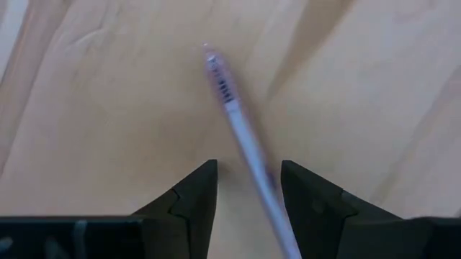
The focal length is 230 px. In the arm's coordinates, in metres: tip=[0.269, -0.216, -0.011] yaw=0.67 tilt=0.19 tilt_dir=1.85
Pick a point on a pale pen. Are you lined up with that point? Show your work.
Pale pen: pixel (241, 133)
Where the gripper would land: (252, 170)
Gap right in the picture ~ -0.006 m
Gap up in the picture ~ 0.018 m
Picture right, in the arm's axes = (cos(yaw), sin(yaw)) = (cos(0.67), sin(0.67)) = (0.784, 0.621)
Picture up, in the arm's axes = (-sin(yaw), cos(yaw)) = (-0.621, 0.784)
Move = gap right * picture right + gap up * picture up = -0.006 * (0.784, 0.621) + 0.018 * (-0.621, 0.784) = (-0.016, 0.010) m
Target = tip + move = (0.269, -0.216) + (-0.016, 0.010) = (0.253, -0.206) m
Distance to move = sqrt((-0.016)**2 + 0.010**2) = 0.019 m
Lined up (within 0.02 m)? 0.019 < 0.02, so yes
